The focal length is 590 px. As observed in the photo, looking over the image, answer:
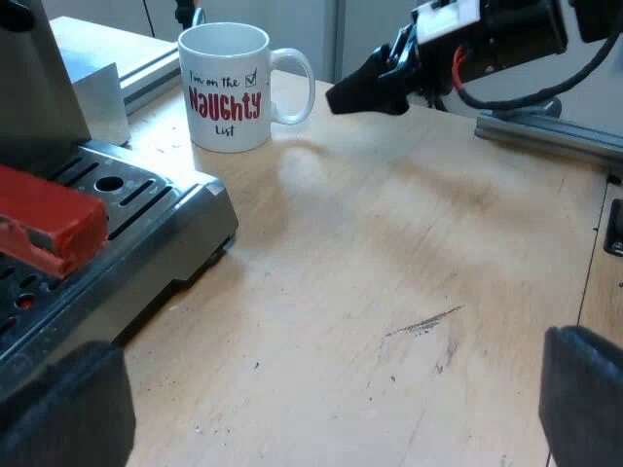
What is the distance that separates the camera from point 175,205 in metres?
0.400

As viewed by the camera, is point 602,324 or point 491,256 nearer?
point 602,324

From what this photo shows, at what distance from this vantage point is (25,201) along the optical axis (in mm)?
168

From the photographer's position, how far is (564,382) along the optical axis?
0.354 feet

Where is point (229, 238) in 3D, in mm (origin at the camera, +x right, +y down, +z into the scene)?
(-69, -7, 448)

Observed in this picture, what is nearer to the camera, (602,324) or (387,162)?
(602,324)

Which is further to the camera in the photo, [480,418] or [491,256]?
[491,256]

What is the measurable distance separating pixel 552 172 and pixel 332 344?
30.7 cm

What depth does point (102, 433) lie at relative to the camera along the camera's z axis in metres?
0.108

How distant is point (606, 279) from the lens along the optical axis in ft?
1.471

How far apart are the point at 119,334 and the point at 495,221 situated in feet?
1.028

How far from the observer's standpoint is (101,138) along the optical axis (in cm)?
53.2

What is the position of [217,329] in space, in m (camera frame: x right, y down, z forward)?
(-0.068, 0.054, 0.392)

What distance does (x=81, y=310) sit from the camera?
331mm

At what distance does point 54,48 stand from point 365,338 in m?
0.294

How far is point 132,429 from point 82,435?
0.023 metres

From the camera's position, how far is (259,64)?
0.514 metres

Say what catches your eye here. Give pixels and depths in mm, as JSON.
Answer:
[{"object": "grey metal block", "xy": [97, 97], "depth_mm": 512}, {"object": "wooden table", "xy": [389, 272], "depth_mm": 443}, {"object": "white mug", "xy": [226, 88], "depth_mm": 515}, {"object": "metal rail", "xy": [550, 131], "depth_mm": 580}]
